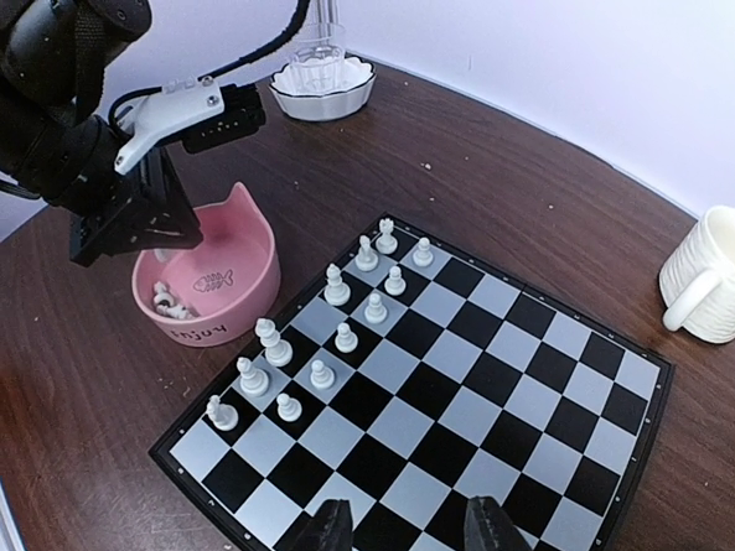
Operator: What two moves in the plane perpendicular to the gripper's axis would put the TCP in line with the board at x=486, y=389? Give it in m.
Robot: Shift 0.054 meters right and 0.081 meters down.
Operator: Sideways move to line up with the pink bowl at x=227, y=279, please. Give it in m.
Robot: 0.151 meters left, more or less.
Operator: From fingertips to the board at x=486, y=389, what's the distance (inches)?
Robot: Close to 7.5 inches.
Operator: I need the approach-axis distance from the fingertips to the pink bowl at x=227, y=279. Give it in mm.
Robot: That'd be 249 millimeters.
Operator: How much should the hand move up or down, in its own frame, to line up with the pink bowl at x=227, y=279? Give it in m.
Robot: Go 0.036 meters down.
